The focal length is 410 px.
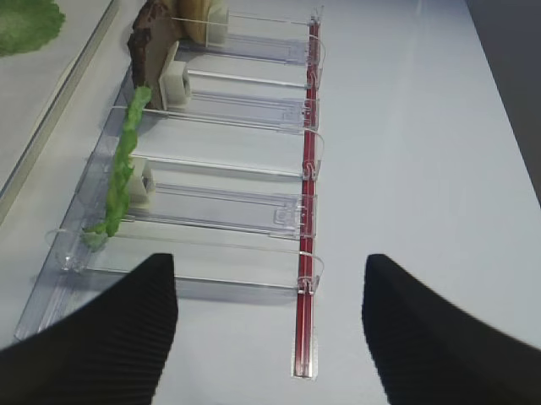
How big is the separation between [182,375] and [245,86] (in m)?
0.276

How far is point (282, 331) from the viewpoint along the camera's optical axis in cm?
28.0

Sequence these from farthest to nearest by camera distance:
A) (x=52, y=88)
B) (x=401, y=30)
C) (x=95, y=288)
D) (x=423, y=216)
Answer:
(x=401, y=30) → (x=52, y=88) → (x=423, y=216) → (x=95, y=288)

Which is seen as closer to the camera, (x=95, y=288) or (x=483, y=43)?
(x=95, y=288)

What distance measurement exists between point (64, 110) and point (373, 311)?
0.364 meters

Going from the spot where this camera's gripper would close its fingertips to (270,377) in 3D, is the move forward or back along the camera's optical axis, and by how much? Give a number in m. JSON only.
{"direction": "forward", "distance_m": 0.140}

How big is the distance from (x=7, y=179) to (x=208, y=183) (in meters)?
0.157

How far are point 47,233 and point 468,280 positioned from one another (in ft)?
1.031

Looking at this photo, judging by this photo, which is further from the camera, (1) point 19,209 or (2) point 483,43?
(2) point 483,43

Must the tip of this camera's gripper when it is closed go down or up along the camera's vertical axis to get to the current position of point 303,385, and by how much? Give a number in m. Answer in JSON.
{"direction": "down", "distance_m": 0.098}

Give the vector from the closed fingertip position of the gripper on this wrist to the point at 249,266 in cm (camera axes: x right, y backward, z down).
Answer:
(-1.7, -18.3, 3.2)

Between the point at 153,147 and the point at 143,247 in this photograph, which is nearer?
the point at 143,247

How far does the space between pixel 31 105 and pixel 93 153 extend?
84 mm

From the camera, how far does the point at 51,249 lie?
30.0 cm

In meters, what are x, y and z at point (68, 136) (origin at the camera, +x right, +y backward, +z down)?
(-0.179, -0.364, -0.047)

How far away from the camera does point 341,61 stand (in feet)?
1.507

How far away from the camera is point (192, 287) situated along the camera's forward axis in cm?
29.3

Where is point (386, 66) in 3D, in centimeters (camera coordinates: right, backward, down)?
(12.6, -46.0, -13.7)

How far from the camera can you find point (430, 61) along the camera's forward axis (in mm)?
472

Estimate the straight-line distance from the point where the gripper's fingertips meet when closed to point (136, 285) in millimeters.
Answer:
40

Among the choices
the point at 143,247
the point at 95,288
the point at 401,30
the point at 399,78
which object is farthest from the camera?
the point at 401,30

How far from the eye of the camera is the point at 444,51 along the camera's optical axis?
485mm

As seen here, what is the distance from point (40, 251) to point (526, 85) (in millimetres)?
531

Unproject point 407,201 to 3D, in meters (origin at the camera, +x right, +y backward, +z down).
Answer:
(0.114, -0.353, 0.010)

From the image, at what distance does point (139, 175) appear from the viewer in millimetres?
294

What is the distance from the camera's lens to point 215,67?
0.436m

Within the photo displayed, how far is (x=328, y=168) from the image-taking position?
1.205 feet
